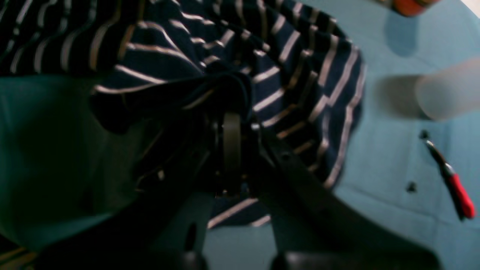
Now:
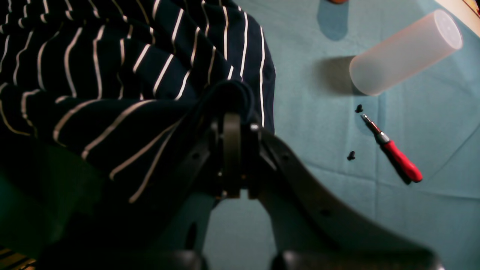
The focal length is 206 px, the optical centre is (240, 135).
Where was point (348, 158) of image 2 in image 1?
[408, 190]
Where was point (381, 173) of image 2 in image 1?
[442, 210]
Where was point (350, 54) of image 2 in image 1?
[418, 73]
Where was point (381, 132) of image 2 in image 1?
[446, 164]
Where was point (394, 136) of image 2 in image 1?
[458, 169]
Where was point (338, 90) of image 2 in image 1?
[401, 113]
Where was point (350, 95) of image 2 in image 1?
[415, 119]
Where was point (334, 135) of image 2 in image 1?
[393, 162]
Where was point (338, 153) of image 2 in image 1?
[396, 184]
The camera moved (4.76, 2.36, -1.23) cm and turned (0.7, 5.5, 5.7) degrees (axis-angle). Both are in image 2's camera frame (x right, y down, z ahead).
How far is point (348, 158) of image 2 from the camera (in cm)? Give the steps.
Same point in image 1: (408, 190)
Lens distortion: small
Without the rotation = (408, 190) rotated by (-0.7, -5.5, -5.7) degrees = (382, 174)
Disparity in x = 382 - 348 = 34 px
Pixels from centre = 382 - 240 = 142 px
Depth = (focal length * move right - pixels from centre * move ahead) / disparity = (206 * 4.76 - 142 * (-1.23)) / 34 = (980.56 - (-174.66)) / 34 = 1155.22 / 34 = 34.0 cm
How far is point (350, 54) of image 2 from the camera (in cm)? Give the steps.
Same point in image 1: (418, 73)
Lens distortion: small
Without the rotation = (418, 73) rotated by (-0.7, -5.5, -5.7) degrees = (379, 65)
Disparity in x = 379 - 350 = 29 px
Pixels from centre = 379 - 240 = 139 px
Depth = (focal length * move right - pixels from centre * move ahead) / disparity = (206 * 4.76 - 139 * (-1.23)) / 29 = (980.56 - (-170.97)) / 29 = 1151.53 / 29 = 39.7 cm
